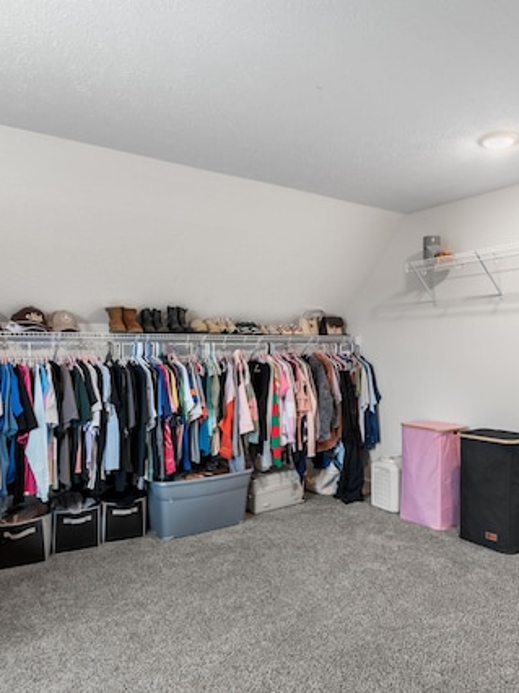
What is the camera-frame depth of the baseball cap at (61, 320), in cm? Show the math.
Edge pixels: (46, 321), (78, 321)
Physical span across the line of sight ~ 21.1 cm
Span in the image = 78 - 46 = 32 px
Focal length ~ 520 px
Distance = focal length * physical span / span in the image = 520 * 21.1 / 32 = 342.9 cm
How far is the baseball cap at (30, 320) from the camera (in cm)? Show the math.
Edge pixels: (9, 320), (47, 321)
Physical span across the line of sight ~ 24.4 cm
Span in the image = sqrt((47 - 9)**2 + (321 - 320)**2) = 38 px
Distance = focal length * physical span / span in the image = 520 * 24.4 / 38 = 333.9 cm
